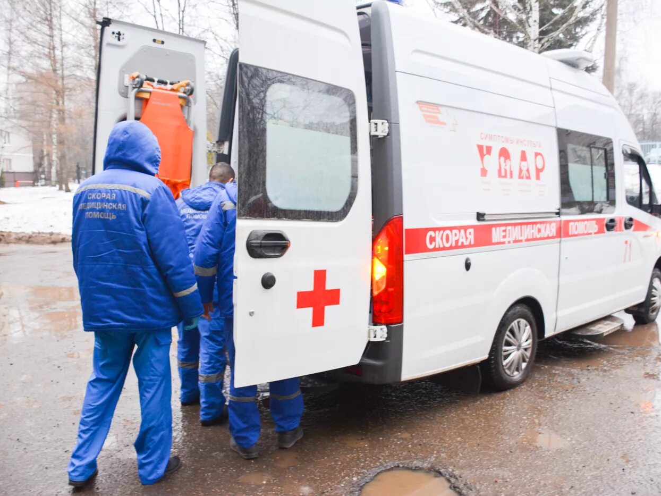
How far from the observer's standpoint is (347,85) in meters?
3.18

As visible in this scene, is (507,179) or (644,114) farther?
(644,114)

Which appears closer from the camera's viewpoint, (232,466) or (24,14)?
(232,466)

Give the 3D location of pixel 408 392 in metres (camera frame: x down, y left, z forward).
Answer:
(1.17, -0.64, 4.41)

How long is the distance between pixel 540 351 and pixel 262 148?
13.3 feet

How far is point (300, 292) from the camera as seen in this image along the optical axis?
9.66ft

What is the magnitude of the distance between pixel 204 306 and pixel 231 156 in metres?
1.70

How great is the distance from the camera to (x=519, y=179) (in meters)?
4.20

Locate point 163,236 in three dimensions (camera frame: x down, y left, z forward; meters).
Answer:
(-0.06, 0.90, 2.95)

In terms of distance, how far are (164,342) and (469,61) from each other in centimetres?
277

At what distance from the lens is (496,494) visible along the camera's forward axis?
2888mm

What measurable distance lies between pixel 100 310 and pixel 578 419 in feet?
10.7

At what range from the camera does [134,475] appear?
10.3ft

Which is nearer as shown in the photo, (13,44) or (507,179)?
(507,179)

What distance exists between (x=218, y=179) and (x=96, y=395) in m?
1.66

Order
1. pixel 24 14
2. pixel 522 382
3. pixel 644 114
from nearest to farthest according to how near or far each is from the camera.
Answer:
pixel 522 382 < pixel 24 14 < pixel 644 114

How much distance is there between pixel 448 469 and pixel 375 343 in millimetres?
840

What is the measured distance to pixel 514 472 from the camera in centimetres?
311

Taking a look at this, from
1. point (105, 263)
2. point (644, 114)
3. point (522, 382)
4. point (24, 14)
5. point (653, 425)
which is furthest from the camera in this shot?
point (644, 114)

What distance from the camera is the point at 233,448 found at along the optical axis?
3368 millimetres

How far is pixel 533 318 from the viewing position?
442 cm

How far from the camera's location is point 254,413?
3331 millimetres

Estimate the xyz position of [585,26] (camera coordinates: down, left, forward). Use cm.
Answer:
(-647, -747, 1568)
